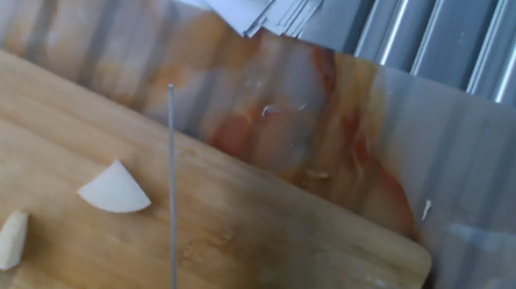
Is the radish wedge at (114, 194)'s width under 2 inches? Yes.
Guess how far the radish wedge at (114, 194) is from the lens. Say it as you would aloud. Thirteen inches.
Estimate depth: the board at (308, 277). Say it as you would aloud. Thirteen inches.
